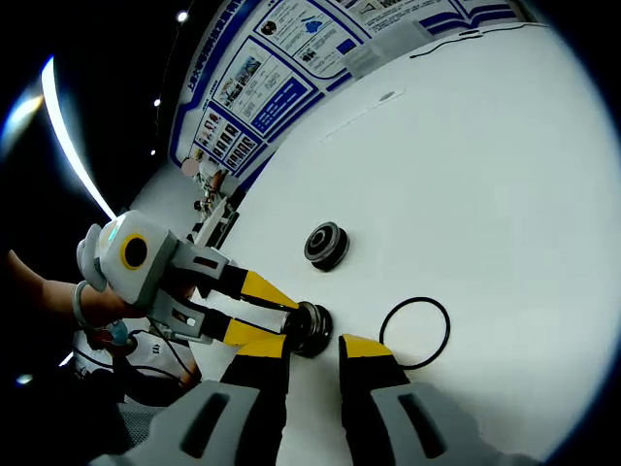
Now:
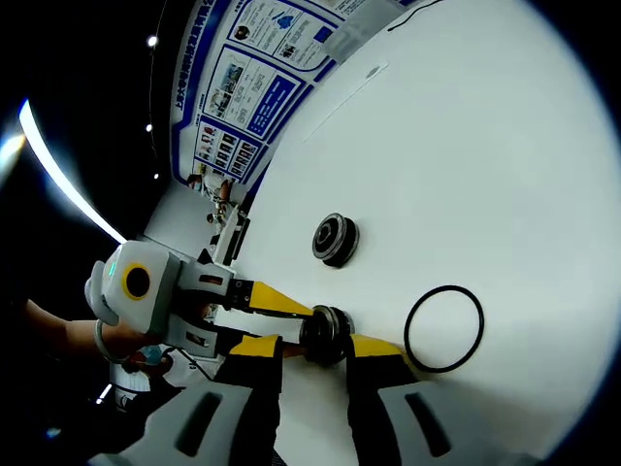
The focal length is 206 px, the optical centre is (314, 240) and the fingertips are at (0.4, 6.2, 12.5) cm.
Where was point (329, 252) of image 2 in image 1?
[320, 256]
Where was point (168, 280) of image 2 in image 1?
[163, 256]
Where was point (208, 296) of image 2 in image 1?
[199, 278]
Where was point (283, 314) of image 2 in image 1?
[271, 304]
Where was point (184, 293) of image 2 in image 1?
[177, 271]
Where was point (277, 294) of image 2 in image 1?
[268, 285]
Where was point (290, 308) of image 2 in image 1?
[278, 299]
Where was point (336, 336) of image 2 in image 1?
[317, 331]
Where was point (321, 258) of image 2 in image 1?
[311, 260]
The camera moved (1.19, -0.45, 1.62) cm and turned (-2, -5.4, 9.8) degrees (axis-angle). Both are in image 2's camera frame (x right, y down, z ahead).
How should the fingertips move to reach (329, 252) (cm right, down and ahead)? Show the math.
In image 1: (320, 256)
Lens distortion: small
Without the rotation = (320, 256) rotated by (2, 5.4, -9.8) degrees = (341, 246)
Shift in x = 341 - 329 = 12 px
Pixels from centre = 341 - 314 = 27 px
Depth = (focal length × move right - pixels from centre × move ahead) / shift = (206 × 1.19 - 27 × 1.62) / 12 = (245.14 - 43.74) / 12 = 201.4 / 12 = 16.8 cm
Right of the camera = (x - centre x) × depth / focal length = (329 - 314) × 16.8 / 206 = 1.2 cm
Down from the camera = (y - centre y) × depth / focal length = (252 - 240) × 16.8 / 206 = 1.0 cm
Offset = (right, down, depth) - fingertips = (1.2, 1.0, 16.8) - (0.4, 6.2, 12.5) = (0.8, -5.2, 4.3) cm
Between the fingers? no
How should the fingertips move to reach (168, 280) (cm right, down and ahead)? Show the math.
In image 1: (163, 256)
Lens distortion: too large to triangulate
Depth by eye ≈ 13.9 cm
Right of the camera ≈ -12.3 cm
Down from the camera ≈ 3.3 cm
Offset = (right, down, depth) - fingertips = (-12.3, 3.3, 13.9) - (0.4, 6.2, 12.5) = (-12.7, -2.9, 1.4) cm
Between the fingers? no
